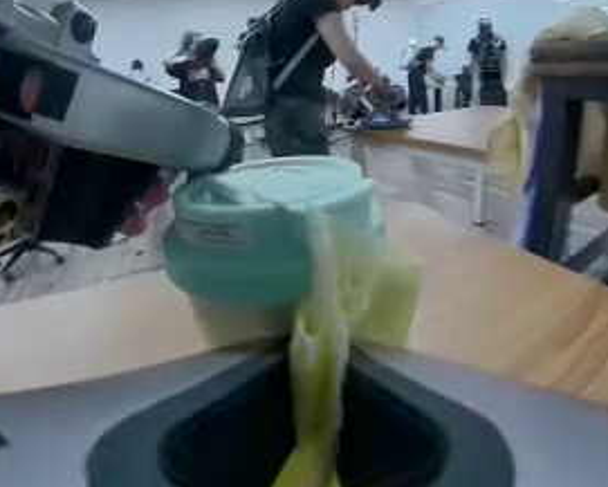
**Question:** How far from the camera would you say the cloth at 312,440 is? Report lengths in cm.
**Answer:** 10.4 cm.

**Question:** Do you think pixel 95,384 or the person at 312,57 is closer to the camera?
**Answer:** Pixel 95,384.

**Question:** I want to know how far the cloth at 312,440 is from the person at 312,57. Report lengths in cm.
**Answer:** 120.2 cm.

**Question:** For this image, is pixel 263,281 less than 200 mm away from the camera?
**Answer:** Yes.

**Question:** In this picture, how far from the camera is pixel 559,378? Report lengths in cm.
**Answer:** 22.5 cm.

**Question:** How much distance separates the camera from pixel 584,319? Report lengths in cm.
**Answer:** 26.6 cm.

